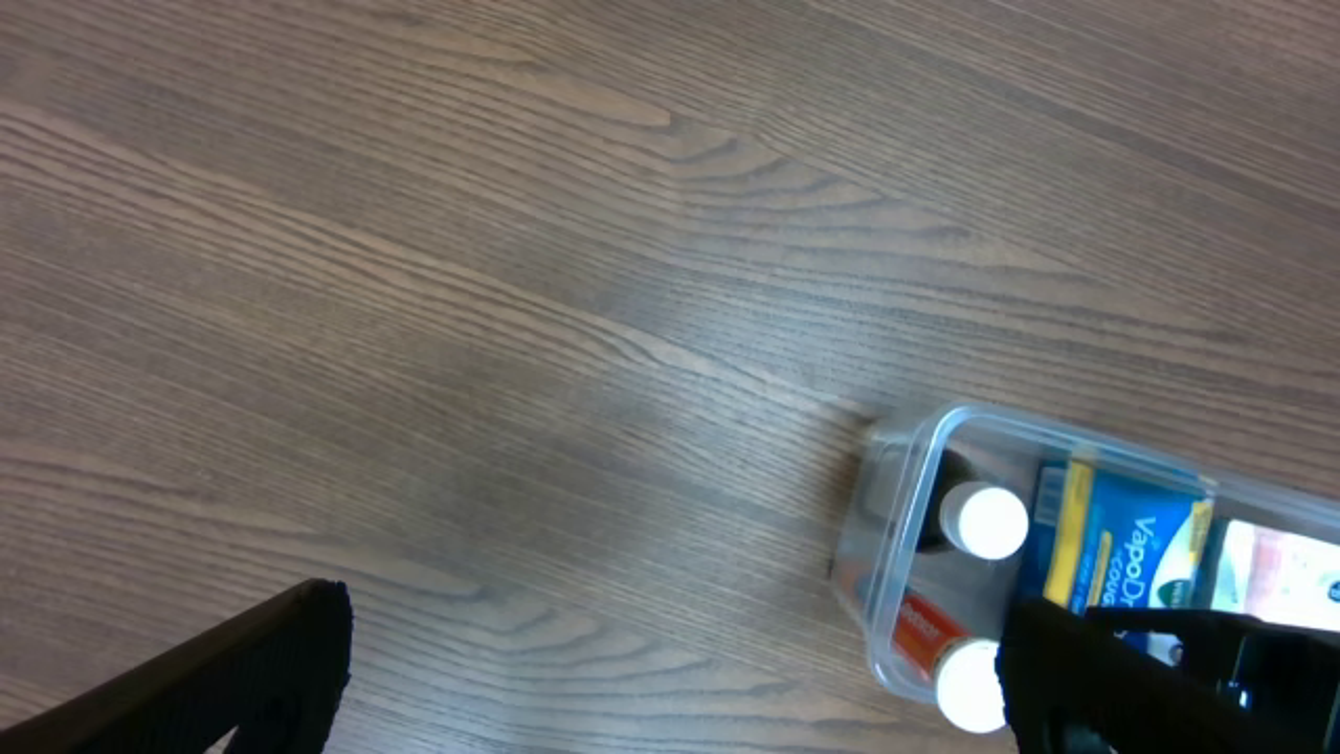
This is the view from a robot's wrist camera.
### Is the white cap seen at x=985, y=514 narrow enough for a parallel gripper with a 72 millimetres stroke? Return JSON.
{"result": true}

### Measured from the camera's view, what's the offset of the container seen at x=1008, y=440 from the white cap seen at x=985, y=514 in left/right, up/down and forward/back? In millimeters, please. Positive means right and down and forward. Return JSON.
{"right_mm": 70, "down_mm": -19, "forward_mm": 122}

